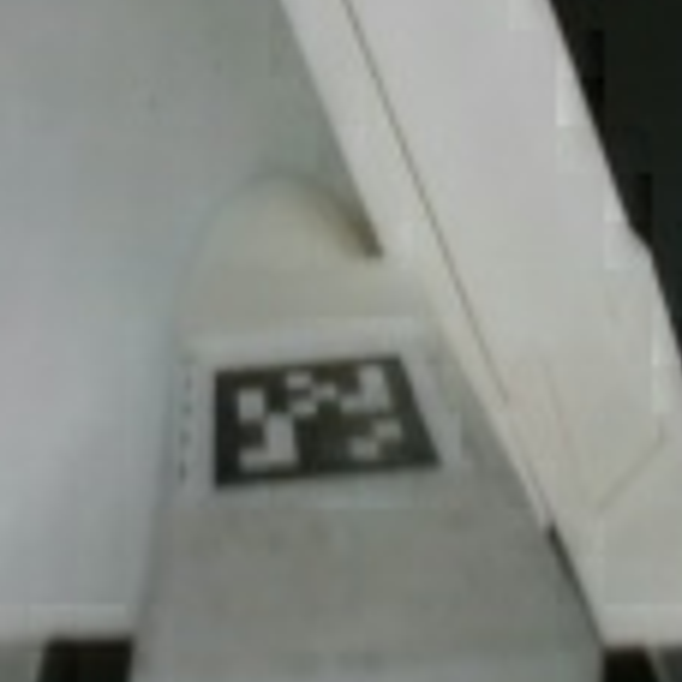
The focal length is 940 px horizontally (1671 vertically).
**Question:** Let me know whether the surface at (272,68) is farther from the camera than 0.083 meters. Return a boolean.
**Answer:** true

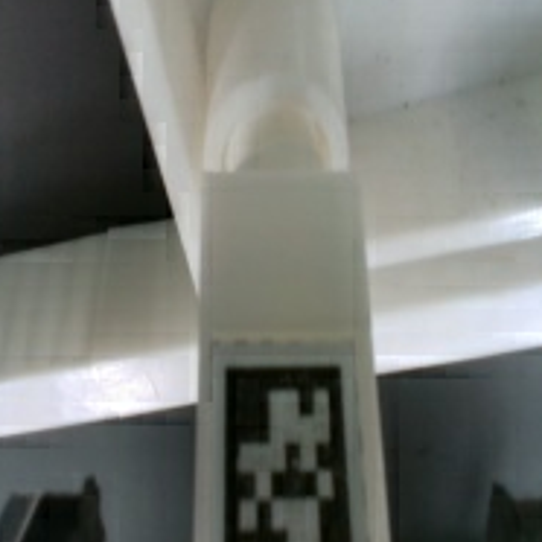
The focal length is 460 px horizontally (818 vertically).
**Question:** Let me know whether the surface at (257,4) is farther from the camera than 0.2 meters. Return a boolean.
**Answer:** false

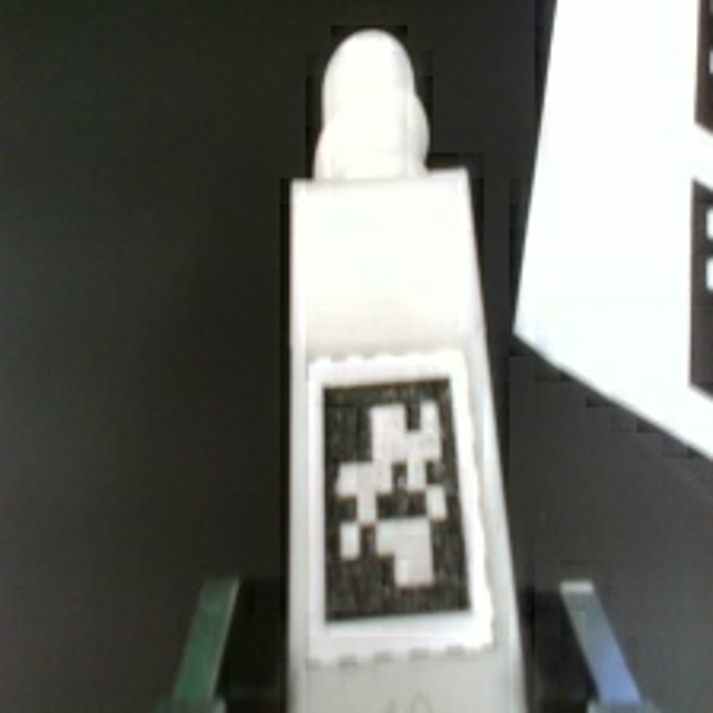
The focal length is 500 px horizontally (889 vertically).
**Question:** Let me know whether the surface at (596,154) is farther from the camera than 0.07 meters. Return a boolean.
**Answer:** true

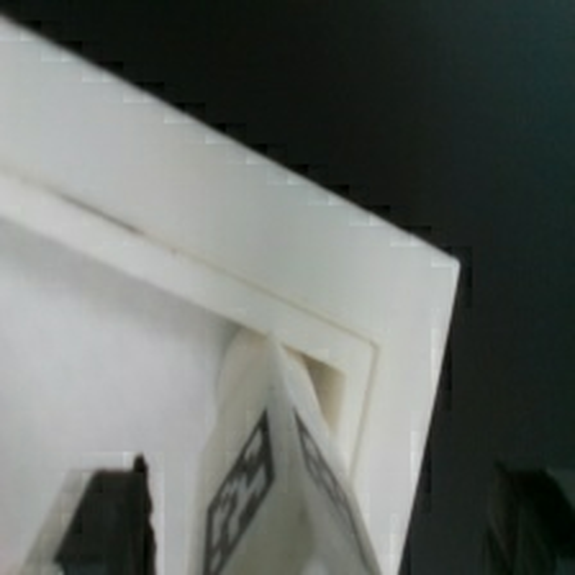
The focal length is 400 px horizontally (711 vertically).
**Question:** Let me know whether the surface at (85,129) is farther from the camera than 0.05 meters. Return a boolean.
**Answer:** true

